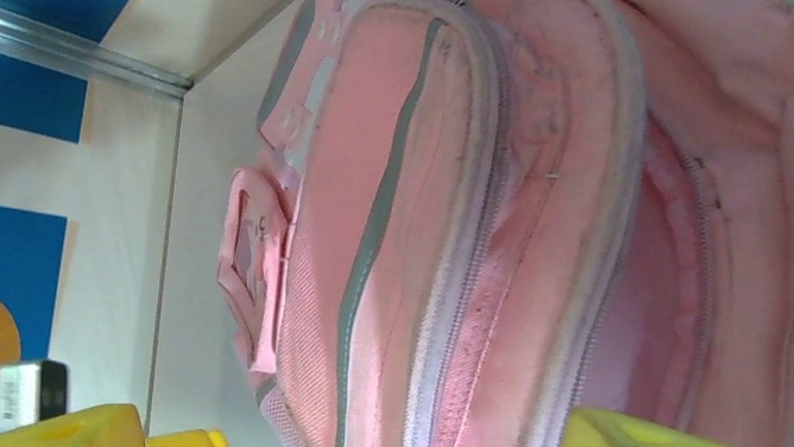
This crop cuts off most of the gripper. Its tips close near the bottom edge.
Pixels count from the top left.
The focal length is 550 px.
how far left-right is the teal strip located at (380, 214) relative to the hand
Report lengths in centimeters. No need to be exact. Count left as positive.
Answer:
-1
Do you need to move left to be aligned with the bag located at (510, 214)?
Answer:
no
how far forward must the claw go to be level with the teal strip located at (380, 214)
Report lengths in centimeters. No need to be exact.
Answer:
12
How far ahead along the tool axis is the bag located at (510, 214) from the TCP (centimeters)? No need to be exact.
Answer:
10
